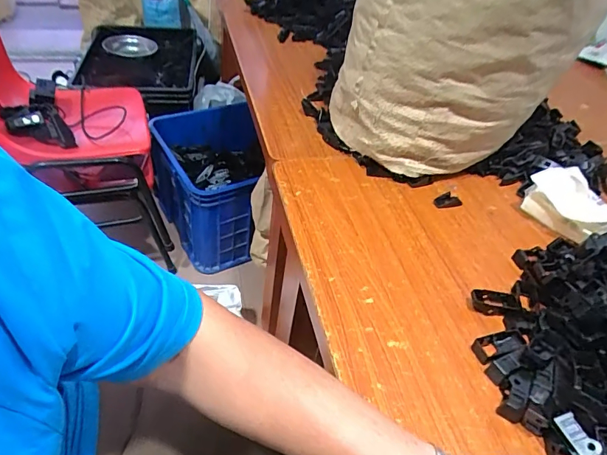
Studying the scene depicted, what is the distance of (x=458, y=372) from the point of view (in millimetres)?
441

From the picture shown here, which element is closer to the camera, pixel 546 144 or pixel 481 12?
pixel 481 12

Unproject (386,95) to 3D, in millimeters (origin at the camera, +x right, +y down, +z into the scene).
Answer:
(112, -182, 600)

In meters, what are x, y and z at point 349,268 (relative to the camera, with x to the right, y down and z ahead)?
(0.054, 0.050, 0.521)

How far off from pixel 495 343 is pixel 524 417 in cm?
8.7

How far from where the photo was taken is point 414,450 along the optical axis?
311 millimetres

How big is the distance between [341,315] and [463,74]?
1.122 feet

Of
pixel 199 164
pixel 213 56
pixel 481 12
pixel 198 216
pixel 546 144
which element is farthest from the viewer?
pixel 213 56

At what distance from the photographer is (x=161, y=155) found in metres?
1.205

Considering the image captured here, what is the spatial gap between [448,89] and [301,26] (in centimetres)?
65.6

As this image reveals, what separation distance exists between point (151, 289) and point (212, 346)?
0.065 metres

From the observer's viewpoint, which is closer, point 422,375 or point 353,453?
point 353,453

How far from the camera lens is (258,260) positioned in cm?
110.9

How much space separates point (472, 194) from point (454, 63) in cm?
21.1

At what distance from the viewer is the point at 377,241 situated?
562 millimetres

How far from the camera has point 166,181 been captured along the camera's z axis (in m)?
1.230

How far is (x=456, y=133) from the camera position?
610 mm

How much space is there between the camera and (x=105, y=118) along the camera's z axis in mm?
1083

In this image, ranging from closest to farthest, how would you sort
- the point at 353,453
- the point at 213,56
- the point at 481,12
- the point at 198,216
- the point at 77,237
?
the point at 77,237 → the point at 353,453 → the point at 481,12 → the point at 198,216 → the point at 213,56

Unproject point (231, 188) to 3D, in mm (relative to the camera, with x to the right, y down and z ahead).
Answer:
(-183, -98, 1063)

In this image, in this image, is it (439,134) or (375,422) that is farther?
(439,134)

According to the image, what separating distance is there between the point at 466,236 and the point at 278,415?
1.279 feet

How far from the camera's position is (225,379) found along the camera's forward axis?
306 millimetres
